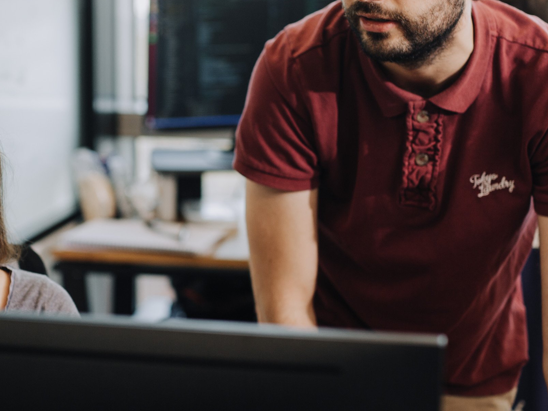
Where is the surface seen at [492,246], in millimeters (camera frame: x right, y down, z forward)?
(317, 59, 1531)

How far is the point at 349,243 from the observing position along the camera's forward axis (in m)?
1.54

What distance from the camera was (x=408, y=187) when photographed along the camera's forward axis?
4.88 feet

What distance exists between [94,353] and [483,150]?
880 millimetres

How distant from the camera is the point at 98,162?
3058 mm

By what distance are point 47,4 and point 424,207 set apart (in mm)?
2038

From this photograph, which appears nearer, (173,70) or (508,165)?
(508,165)

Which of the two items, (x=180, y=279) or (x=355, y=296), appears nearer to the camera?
(x=355, y=296)

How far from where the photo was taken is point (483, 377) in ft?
5.44

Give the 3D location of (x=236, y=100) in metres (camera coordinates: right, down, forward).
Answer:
(-0.11, -0.31, 3.00)

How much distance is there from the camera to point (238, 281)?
278 centimetres

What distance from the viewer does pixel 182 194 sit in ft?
9.61

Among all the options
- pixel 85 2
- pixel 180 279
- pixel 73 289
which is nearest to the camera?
pixel 73 289

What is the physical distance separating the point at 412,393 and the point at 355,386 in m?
0.04

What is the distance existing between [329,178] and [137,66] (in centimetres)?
224

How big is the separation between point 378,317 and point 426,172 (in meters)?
0.25

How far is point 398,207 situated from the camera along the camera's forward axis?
1502mm

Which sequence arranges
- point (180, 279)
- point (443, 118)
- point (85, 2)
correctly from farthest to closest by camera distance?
point (85, 2), point (180, 279), point (443, 118)

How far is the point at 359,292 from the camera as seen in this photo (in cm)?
156

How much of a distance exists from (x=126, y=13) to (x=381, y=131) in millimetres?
2296

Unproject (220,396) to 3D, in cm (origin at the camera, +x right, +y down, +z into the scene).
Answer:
(-4, 13, 72)

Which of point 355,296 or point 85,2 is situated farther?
point 85,2

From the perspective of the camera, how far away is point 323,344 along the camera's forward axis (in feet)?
2.36
